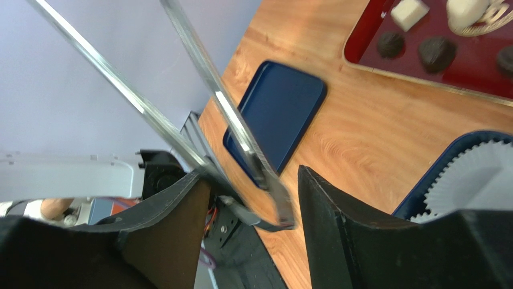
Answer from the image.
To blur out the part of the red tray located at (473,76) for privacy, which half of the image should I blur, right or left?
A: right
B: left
A: right
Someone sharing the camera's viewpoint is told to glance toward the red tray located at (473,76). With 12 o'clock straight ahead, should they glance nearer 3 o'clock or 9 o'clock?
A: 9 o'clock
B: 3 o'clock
B: 3 o'clock
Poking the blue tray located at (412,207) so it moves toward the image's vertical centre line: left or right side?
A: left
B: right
B: right
